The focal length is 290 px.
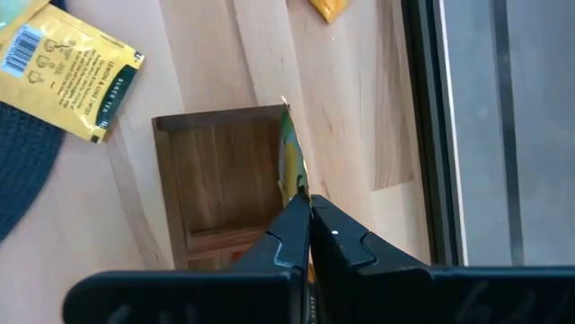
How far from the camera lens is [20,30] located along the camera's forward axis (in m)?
0.168

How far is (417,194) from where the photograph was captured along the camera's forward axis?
0.263 m

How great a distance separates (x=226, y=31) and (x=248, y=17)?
0.019m

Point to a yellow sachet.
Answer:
[291, 162]

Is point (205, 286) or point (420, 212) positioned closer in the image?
point (205, 286)

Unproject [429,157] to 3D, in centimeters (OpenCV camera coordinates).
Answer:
(12.4, -0.3, 24.9)

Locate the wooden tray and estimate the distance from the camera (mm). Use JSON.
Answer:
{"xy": [228, 171], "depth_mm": 210}

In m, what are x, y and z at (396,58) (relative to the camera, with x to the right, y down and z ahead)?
(0.093, -0.084, 0.242)

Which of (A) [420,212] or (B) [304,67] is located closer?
(B) [304,67]

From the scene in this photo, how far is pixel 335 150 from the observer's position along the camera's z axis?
9.36 inches

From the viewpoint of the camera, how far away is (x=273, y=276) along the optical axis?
3.4 centimetres

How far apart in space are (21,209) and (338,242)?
215 millimetres

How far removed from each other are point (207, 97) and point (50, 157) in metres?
0.107

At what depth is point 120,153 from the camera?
0.198 m

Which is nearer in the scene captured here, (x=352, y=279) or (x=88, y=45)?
(x=352, y=279)

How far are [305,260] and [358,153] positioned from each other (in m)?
0.191

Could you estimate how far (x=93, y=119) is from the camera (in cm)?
18.2

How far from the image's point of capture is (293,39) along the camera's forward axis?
21.8 cm

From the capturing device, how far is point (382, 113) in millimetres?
244
